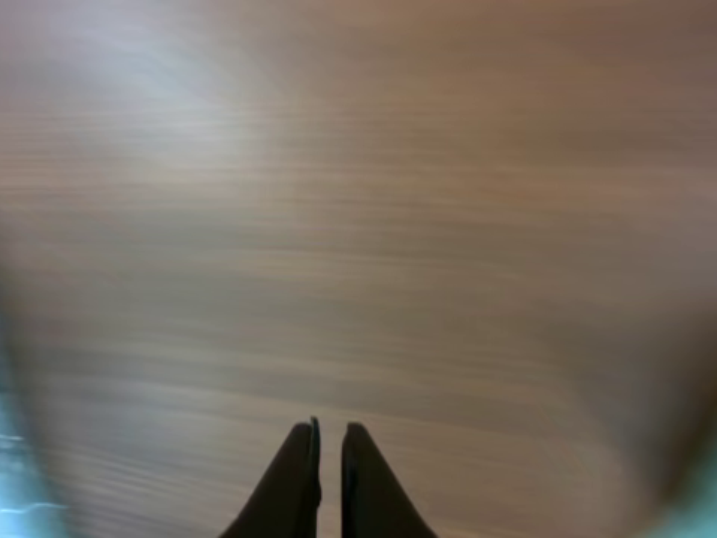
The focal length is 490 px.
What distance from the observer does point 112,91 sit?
0.181 meters

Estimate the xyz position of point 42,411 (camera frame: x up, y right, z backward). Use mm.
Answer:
(-72, -159, -233)

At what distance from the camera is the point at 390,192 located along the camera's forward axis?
0.552 ft

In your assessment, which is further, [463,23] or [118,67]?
[118,67]

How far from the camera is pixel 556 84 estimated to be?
0.490 feet

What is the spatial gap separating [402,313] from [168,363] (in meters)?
0.107

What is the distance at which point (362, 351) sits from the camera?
18.6 cm

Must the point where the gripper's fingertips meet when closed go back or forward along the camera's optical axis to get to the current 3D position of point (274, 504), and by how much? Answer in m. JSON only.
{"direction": "back", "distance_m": 0.033}

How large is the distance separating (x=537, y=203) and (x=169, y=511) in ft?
0.711

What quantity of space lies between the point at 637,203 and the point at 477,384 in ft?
0.261

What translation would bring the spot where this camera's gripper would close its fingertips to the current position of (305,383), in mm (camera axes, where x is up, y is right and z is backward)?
(-12, -16, -100)

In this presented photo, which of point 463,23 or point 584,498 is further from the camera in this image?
point 584,498

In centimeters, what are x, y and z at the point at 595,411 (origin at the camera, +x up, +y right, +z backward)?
(-4.9, 8.2, -17.2)

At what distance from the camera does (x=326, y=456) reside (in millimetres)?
202

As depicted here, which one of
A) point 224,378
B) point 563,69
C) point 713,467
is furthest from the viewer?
point 224,378

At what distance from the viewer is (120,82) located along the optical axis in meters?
0.180

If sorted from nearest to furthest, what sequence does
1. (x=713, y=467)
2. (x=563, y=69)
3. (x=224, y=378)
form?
1. (x=563, y=69)
2. (x=713, y=467)
3. (x=224, y=378)

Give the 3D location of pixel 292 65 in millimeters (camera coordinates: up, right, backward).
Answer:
(70, -23, -164)

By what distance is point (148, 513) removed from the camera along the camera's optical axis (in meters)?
0.234

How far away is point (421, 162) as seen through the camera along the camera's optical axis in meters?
0.163

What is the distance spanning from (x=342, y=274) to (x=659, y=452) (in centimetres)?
12.5

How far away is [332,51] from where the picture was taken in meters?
0.160

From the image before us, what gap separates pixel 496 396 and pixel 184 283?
129 millimetres

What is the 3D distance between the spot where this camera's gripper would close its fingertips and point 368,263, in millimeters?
90

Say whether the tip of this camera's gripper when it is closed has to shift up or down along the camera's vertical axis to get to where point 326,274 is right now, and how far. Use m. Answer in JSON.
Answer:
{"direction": "up", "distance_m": 0.033}

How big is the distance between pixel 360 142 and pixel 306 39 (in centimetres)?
3.9
